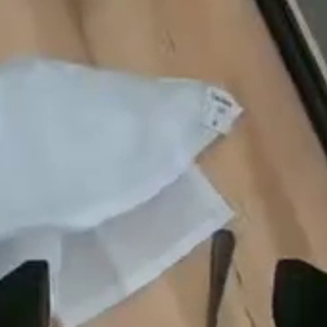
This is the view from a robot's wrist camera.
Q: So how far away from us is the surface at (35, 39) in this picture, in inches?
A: Roughly 22.5 in.
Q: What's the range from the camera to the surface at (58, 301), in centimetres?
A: Roughly 48.7 cm.
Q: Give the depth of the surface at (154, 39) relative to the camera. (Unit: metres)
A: Roughly 0.602 m.
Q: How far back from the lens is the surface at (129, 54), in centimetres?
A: Roughly 58.9 cm.
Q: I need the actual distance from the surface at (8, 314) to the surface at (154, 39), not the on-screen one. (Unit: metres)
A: Roughly 0.542 m.
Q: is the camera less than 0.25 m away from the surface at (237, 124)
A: No.
